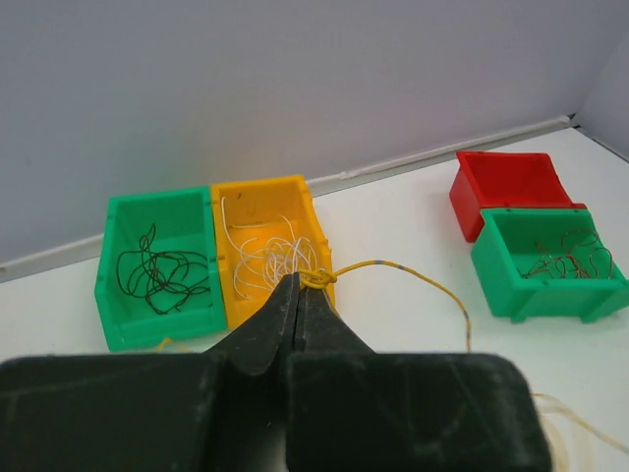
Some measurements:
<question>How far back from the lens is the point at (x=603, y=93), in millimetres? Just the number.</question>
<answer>758</answer>
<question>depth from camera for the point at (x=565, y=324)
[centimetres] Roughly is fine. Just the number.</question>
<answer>46</answer>
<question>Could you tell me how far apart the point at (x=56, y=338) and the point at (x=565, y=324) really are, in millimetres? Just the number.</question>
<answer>592</answer>
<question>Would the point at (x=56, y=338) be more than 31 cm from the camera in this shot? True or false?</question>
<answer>True</answer>
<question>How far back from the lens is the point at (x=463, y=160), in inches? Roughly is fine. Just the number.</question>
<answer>21</answer>
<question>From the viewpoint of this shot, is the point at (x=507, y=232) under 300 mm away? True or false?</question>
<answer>False</answer>
